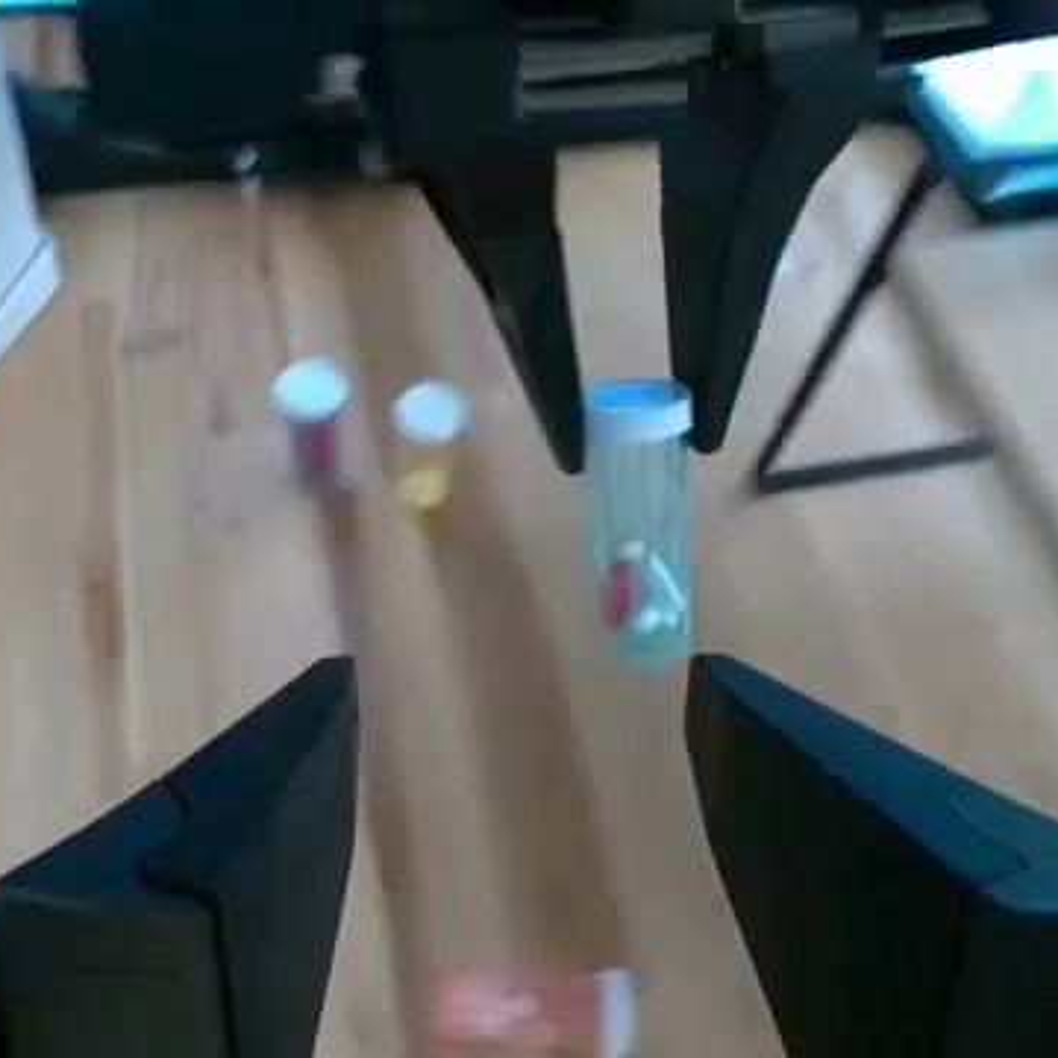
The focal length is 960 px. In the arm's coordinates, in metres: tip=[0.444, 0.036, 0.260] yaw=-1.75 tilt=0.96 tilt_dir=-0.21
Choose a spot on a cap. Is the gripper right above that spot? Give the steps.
Cap: at (636, 407)
Going straight down, the gripper lands at: (447, 1013)
Error right in the image ≈ 0.028 m
Error up in the image ≈ 0.079 m
Image right, in the arm's axes = (cos(yaw), sin(yaw)) = (cos(-1.75), sin(-1.75)) = (-0.178, -0.984)
Image up, in the arm's axes = (-sin(yaw), cos(yaw)) = (0.984, -0.178)
Move = error right · image right + error up · image up = 0.028 · (-0.178, -0.984) + 0.079 · (0.984, -0.178) = (0.073, -0.042) m
Goal = tip + move = (0.444, 0.036) + (0.073, -0.042) = (0.517, -0.006) m
Distance to move = √(0.073² + (-0.042)²) = 0.084 m
Lined up (within 0.02 m)? 0.084 ≥ 0.02, so no
